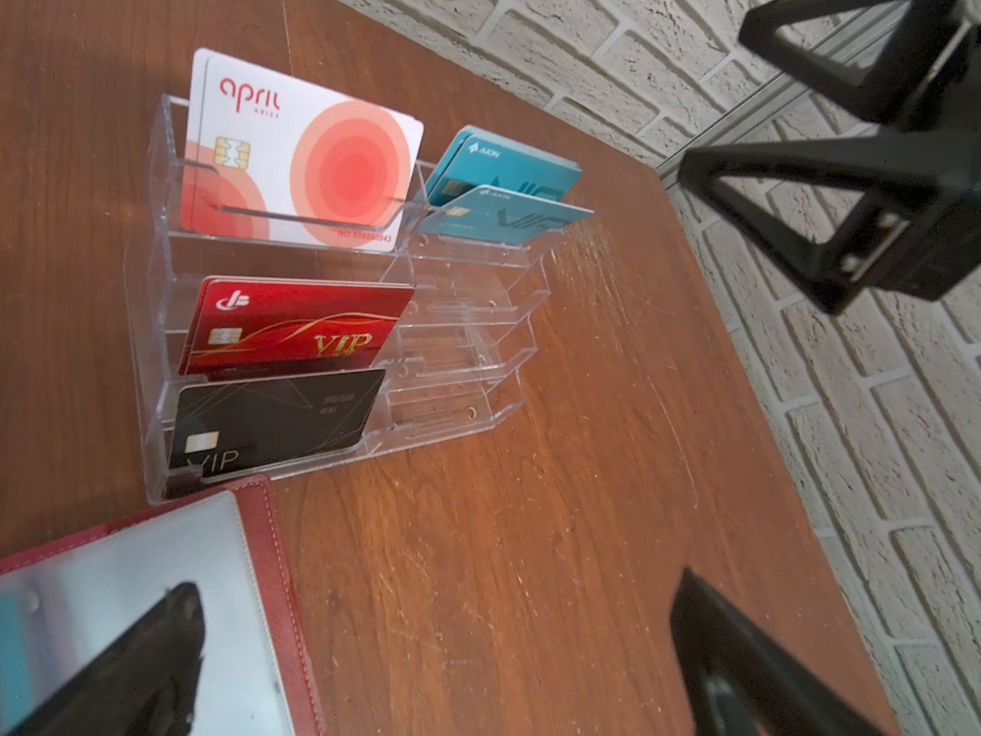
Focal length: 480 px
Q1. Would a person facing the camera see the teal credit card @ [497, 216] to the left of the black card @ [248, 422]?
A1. yes

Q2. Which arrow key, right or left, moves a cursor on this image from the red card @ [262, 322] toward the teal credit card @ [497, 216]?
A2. right

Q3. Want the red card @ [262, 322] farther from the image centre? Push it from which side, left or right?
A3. right

